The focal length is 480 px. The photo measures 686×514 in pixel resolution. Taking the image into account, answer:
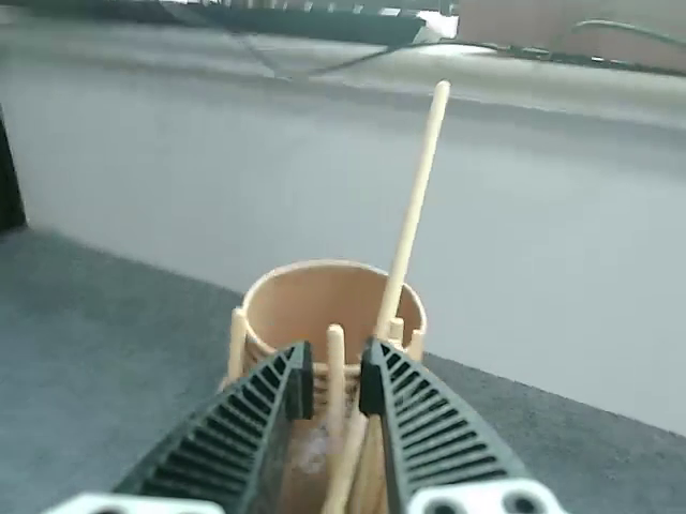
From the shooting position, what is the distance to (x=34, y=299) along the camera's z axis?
1.634 feet

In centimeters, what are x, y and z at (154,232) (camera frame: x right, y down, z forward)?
(-25.6, -3.2, 62.1)

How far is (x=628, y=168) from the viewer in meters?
0.36

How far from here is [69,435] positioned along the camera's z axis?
343 mm

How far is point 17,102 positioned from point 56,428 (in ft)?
1.70

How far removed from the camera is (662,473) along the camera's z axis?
363 mm

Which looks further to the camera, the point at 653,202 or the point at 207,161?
the point at 207,161

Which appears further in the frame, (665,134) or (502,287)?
(502,287)

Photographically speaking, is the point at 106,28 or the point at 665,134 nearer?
the point at 665,134

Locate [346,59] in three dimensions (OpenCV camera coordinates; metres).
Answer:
(-0.007, -0.165, 0.404)

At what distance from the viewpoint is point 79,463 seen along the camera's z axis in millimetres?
323

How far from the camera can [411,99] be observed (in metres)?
0.41

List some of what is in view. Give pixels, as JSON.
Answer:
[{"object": "chopstick", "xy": [413, 214]}]

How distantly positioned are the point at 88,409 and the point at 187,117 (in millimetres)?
315

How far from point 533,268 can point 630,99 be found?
0.499 feet

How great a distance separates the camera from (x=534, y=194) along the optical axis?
39.4 cm

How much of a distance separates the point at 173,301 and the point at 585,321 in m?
0.40

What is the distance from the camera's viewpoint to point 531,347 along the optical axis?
443mm
